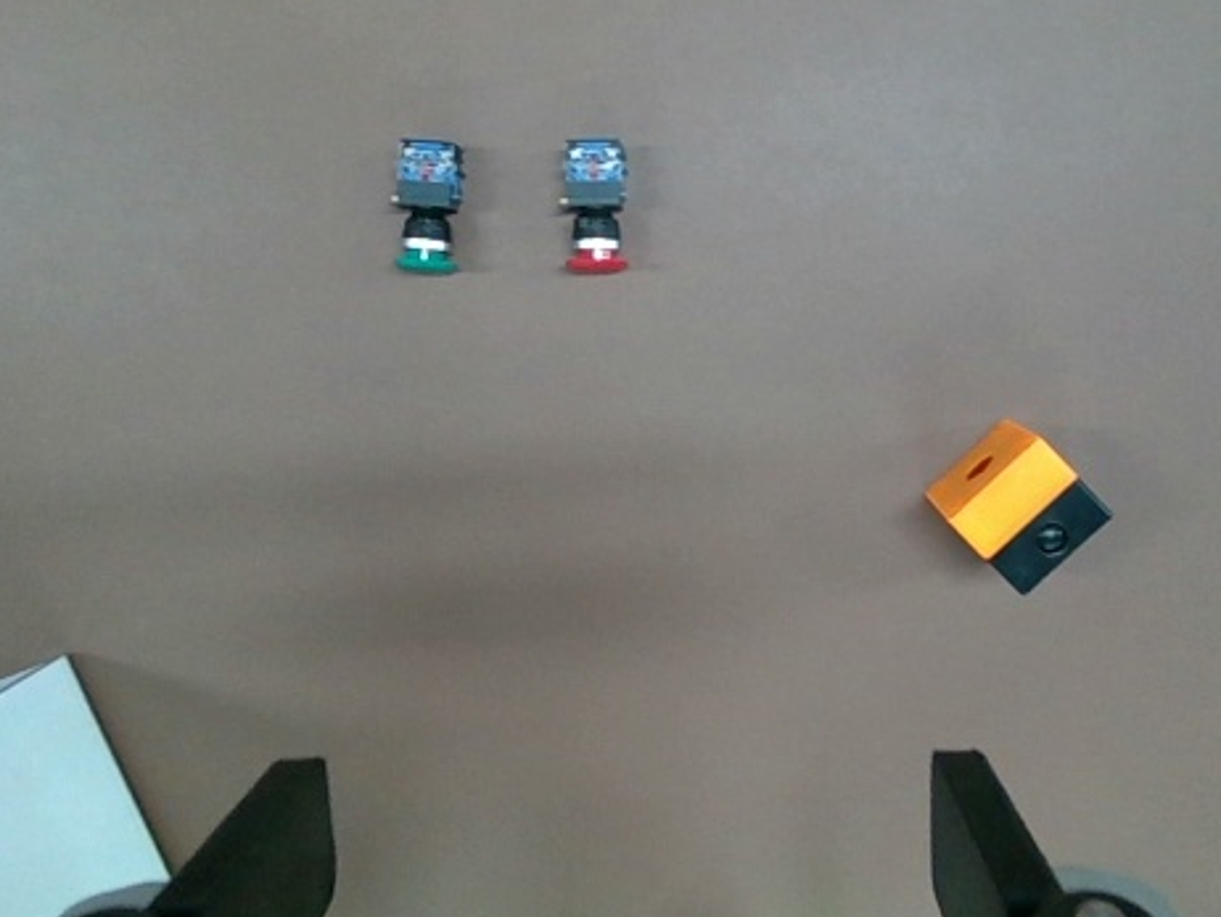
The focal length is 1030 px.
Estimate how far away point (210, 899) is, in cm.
11.4
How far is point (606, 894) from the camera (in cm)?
71.5
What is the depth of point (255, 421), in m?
0.67
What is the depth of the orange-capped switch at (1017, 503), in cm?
63.3
